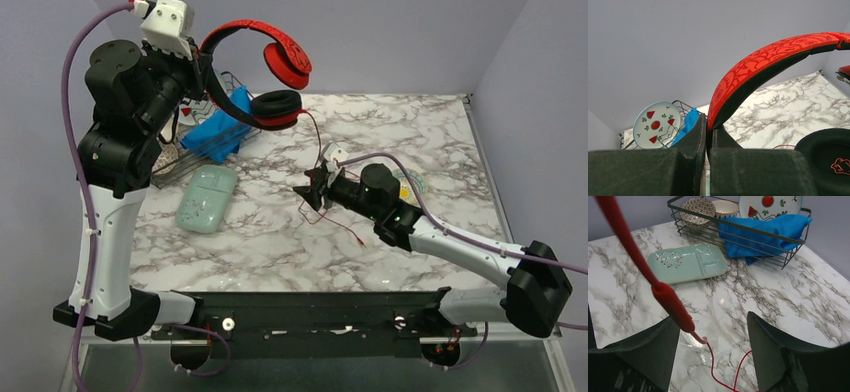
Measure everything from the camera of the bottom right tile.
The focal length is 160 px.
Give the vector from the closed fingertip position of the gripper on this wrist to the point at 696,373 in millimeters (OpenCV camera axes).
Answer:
(-43, 142, 180)

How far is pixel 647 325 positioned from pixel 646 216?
0.42m

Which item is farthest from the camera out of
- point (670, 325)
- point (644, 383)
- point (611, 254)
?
point (611, 254)

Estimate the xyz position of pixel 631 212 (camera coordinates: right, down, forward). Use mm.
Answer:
(-301, -281, 540)

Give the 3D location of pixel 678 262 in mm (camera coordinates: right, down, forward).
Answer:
(-127, -98, 483)

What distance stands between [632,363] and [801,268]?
566 mm

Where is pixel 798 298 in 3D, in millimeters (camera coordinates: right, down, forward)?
(223, 11, 457)

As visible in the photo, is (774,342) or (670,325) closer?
(774,342)

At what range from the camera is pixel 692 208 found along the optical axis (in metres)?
0.55

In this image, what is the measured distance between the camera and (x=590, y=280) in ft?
1.42

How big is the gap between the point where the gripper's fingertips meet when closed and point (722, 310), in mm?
267

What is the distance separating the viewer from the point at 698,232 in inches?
22.89

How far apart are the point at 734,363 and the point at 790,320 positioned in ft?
0.61

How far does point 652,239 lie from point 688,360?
0.42 m

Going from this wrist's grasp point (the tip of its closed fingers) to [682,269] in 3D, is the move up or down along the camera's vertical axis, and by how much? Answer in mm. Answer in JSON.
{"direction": "up", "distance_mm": 95}

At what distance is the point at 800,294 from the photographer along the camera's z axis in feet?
1.53

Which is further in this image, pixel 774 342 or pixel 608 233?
pixel 608 233

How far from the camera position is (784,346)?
0.07 meters

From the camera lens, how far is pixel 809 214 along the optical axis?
20.61 inches

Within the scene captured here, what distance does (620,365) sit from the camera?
0.195 ft

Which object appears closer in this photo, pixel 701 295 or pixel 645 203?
pixel 701 295

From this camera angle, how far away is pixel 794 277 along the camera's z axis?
1.646ft

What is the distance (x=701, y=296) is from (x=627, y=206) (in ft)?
1.31

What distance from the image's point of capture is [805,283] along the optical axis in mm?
491

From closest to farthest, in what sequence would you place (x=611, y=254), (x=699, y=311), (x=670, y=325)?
1. (x=670, y=325)
2. (x=699, y=311)
3. (x=611, y=254)

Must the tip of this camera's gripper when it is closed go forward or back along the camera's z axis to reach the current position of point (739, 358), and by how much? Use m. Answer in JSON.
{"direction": "forward", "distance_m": 0.205}

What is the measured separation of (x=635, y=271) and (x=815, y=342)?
518 millimetres
